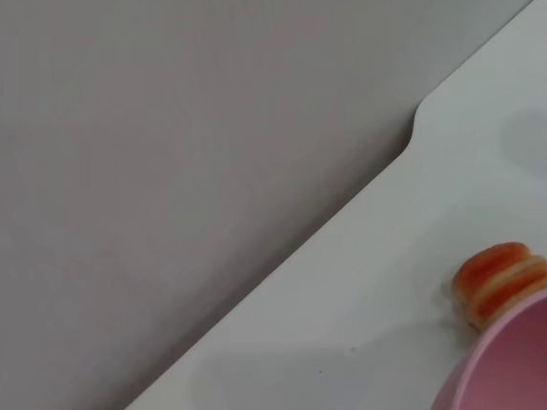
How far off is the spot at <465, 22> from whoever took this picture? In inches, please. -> 18 in
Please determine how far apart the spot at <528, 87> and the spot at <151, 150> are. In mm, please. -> 319 mm
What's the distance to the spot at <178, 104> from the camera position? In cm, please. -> 30 cm
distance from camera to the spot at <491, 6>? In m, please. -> 0.48 m
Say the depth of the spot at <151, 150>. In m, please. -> 0.30 m
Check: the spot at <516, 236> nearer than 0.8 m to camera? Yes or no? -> Yes
